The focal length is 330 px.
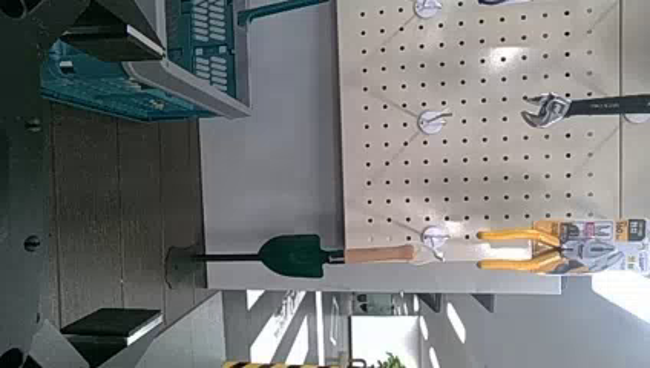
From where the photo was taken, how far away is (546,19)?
0.47 m

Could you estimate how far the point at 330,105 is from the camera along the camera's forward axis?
0.55 metres

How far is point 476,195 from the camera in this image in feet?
1.63

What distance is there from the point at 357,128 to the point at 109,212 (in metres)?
0.35

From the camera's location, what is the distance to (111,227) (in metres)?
0.39

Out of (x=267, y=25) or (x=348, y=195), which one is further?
(x=267, y=25)

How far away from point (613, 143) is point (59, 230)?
2.287 feet

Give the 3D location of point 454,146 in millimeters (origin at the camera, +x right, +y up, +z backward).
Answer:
(192, 60, -497)

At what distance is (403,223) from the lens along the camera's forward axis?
510 mm

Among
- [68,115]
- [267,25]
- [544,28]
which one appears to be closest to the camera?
[68,115]

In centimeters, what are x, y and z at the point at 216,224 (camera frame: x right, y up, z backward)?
(-19.6, -6.9, -59.3)

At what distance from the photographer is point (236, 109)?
381 millimetres

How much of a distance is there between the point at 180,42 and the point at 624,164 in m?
0.64

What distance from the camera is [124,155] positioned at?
0.41m

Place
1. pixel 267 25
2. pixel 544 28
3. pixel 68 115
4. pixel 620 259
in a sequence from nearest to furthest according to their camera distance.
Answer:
pixel 68 115 < pixel 620 259 < pixel 544 28 < pixel 267 25

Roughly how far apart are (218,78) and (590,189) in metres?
0.55

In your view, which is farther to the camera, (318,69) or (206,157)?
(206,157)

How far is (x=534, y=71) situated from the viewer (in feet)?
1.57

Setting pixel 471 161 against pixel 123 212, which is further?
pixel 471 161

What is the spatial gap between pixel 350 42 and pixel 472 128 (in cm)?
22.8

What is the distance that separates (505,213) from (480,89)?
0.19 meters

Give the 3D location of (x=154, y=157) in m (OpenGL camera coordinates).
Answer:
(-0.246, 0.042, -0.472)

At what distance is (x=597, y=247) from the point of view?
1.310ft
